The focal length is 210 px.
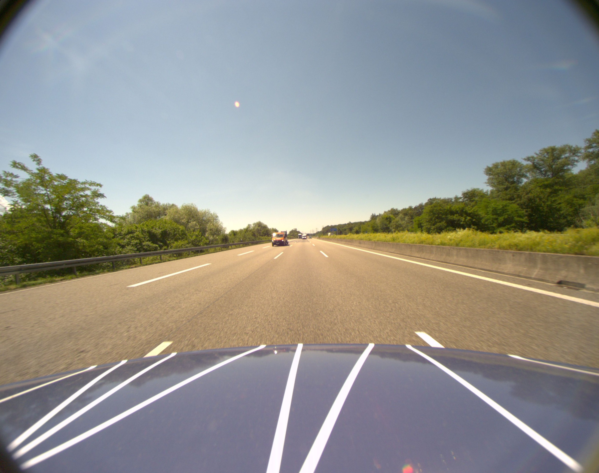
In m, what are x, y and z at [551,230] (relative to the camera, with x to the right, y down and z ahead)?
(65.32, -2.19, 54.71)

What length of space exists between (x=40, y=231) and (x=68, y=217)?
5.47 feet

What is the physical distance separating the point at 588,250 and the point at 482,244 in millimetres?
2735

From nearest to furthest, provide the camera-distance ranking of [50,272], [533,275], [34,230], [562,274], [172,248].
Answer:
[562,274] → [533,275] → [50,272] → [34,230] → [172,248]

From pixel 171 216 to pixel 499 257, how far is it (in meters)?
41.6

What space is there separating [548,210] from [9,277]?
90291 mm

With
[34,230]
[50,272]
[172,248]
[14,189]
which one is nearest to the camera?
[50,272]

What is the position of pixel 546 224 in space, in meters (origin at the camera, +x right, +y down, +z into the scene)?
(65.72, -3.77, 56.29)

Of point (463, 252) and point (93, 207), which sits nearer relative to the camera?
point (463, 252)

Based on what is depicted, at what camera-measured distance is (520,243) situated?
7.33 m

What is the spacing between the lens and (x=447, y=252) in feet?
34.1

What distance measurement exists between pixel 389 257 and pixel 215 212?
39837mm

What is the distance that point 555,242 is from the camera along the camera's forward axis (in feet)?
22.6

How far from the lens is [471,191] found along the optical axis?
77700 millimetres

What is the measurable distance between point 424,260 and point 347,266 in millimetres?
4703

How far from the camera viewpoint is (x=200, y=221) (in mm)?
40214

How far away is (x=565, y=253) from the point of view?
5.87 metres

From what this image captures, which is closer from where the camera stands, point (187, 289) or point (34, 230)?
point (187, 289)

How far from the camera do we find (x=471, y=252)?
8945mm

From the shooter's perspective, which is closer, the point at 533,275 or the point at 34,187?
the point at 533,275

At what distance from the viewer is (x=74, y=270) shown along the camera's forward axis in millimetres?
9864

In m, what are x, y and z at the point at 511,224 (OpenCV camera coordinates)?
(51.18, -3.59, 51.11)

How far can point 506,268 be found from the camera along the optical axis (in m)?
7.34
